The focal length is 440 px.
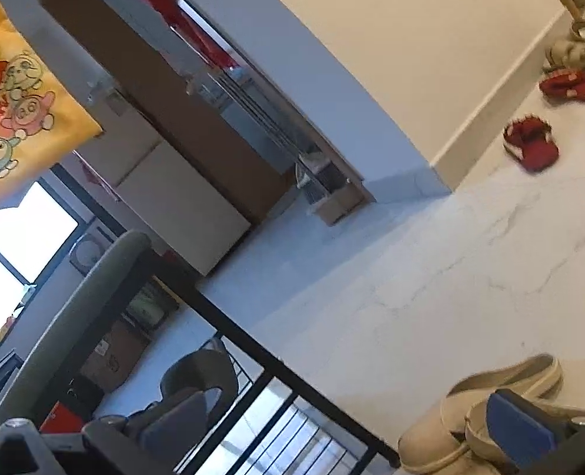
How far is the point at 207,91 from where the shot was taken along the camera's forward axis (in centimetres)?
277.9

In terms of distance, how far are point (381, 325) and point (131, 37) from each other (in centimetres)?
261.3

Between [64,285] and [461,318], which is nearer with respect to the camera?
[461,318]

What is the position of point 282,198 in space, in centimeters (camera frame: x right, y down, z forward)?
(-6.7, -25.3, 284.2)

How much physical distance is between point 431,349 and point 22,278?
332.8cm

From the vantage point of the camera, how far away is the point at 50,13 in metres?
2.313

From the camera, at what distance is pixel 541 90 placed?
42.91 inches

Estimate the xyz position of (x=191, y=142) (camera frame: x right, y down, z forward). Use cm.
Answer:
(-64.8, -61.3, 273.2)

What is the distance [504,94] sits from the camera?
117.4cm

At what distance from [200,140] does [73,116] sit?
2.118 m

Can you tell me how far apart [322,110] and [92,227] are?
249.0cm

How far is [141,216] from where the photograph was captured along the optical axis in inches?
108.21

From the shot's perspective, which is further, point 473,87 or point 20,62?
point 473,87

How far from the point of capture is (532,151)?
0.899 meters

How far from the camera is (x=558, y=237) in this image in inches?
26.46

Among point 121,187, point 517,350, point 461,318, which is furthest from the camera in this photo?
point 121,187

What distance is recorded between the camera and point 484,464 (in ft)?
1.319

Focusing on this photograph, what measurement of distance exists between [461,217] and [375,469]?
62.5cm

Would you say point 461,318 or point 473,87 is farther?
point 473,87

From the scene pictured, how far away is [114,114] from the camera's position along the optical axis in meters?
2.612

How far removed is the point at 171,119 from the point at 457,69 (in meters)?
1.994

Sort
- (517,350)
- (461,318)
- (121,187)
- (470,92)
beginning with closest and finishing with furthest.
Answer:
(517,350)
(461,318)
(470,92)
(121,187)

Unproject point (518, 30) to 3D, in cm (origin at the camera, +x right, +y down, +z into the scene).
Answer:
(72.8, -73.2, 123.4)
